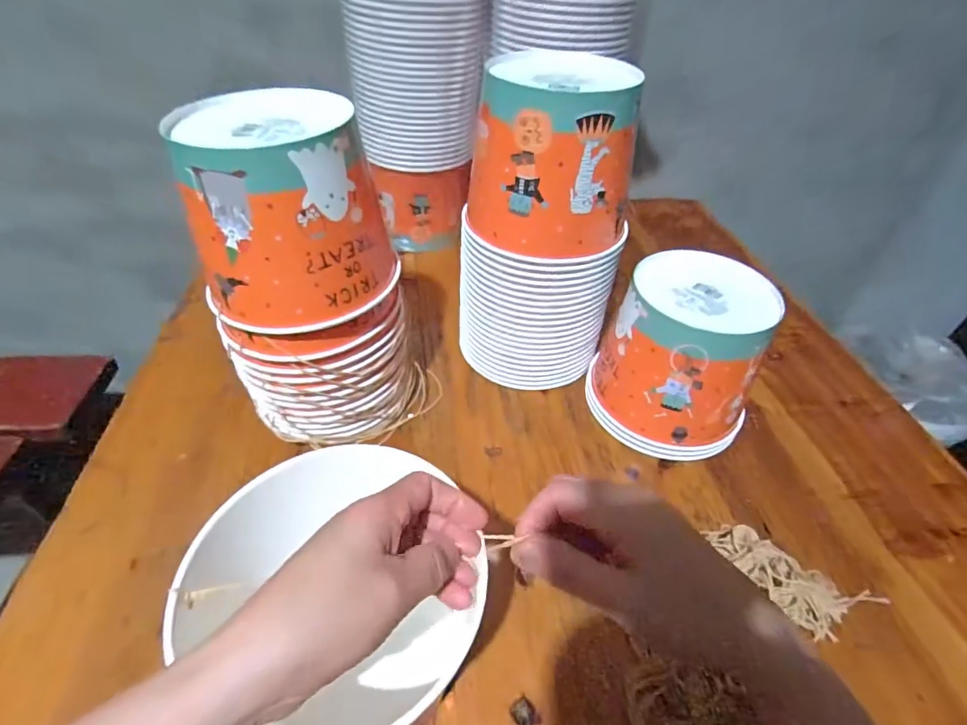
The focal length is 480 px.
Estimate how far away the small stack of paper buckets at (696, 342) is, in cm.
48.6
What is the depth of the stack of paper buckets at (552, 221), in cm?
48.5
